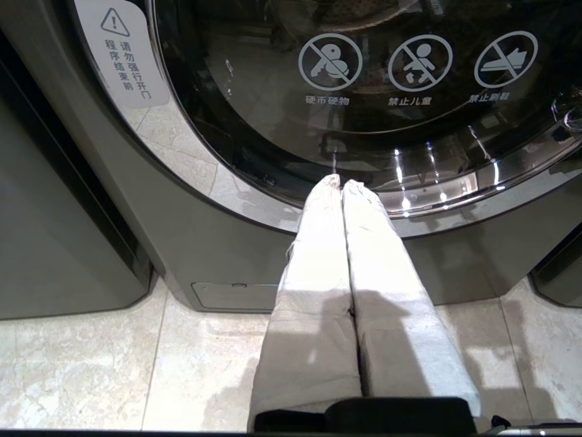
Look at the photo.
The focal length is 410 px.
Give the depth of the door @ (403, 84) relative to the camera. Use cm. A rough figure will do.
36 centimeters.
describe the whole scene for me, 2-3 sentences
A gripper with two long, pale cloth-covered fingers reaches toward the round, dark glass door of a grey front-loading washer or dryer. The door has three crossed-out warning icons with Chinese text, and there's another warning label at the upper left. The machine stands on a light tiled floor, with other dark grey units partly visible on either side.
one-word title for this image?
Laundry
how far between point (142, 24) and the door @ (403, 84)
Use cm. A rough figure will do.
21 centimeters.
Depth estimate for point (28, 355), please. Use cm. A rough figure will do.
78 centimeters.
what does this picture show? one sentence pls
Two white fabric-covered gripper fingers pointing at the round glass door of a grey front-loading laundry machine.
